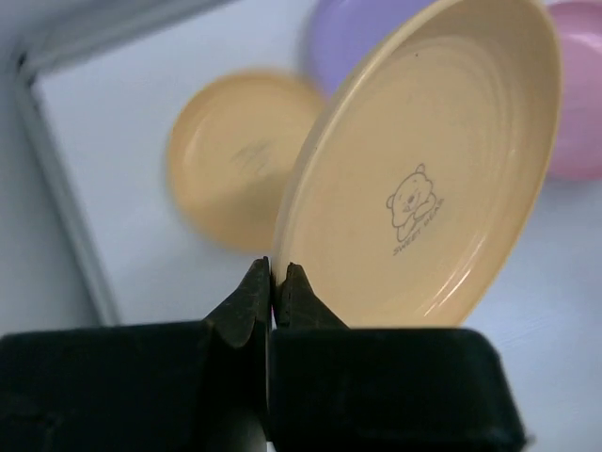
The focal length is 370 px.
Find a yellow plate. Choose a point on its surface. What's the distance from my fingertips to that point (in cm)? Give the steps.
Where the fingertips would meet: pixel (287, 272), depth: about 14.9 cm
Yellow plate: pixel (239, 134), depth: about 41.7 cm
Ahead = object depth - fingertip depth = 41.7 - 14.9 = 26.8 cm
Right of the fingertips: about -6.7 cm
Down from the fingertips: about -12.3 cm
Straight-line distance = sqrt(ahead^2 + right^2 + down^2) = sqrt(26.8^2 + (-6.7)^2 + (-12.3)^2) = 30.2 cm
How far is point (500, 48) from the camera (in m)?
0.17
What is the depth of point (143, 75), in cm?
42.4
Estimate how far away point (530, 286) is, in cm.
41.6
